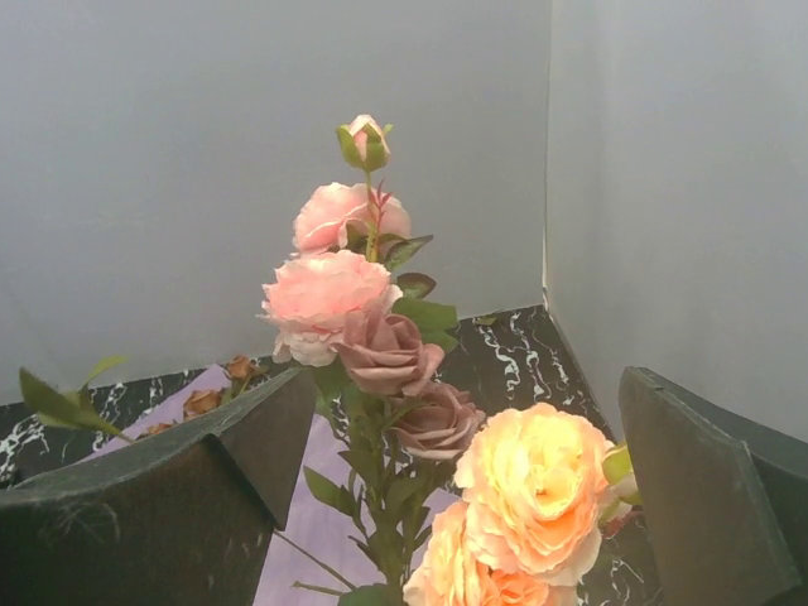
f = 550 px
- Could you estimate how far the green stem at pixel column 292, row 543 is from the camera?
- ~64.2 cm
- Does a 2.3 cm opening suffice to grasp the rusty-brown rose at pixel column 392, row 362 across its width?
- No
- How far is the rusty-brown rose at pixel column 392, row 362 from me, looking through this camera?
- ~25.9 cm
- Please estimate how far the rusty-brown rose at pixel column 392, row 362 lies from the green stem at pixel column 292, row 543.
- ~49.1 cm
